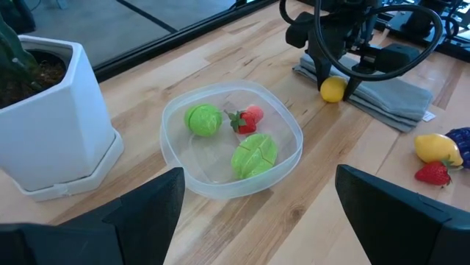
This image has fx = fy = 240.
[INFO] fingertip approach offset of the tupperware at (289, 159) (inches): 6.2
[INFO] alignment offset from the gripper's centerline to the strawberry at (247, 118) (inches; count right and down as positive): 0.1, 1.7
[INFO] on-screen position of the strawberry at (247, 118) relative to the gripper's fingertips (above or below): above
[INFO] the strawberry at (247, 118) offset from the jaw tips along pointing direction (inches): 9.5
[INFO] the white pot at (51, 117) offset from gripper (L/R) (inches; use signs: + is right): -7.1
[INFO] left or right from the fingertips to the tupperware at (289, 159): right
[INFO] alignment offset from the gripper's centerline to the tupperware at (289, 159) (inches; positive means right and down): 2.0, 2.7
